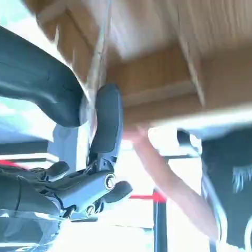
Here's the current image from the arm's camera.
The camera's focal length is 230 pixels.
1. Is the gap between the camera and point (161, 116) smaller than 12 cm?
no
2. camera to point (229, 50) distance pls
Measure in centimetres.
around 22.8 cm
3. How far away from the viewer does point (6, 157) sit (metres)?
around 3.355 m
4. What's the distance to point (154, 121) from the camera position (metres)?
around 0.230 m
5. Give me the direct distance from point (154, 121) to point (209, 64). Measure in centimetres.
around 7.6 cm
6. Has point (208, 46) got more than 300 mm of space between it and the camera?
no
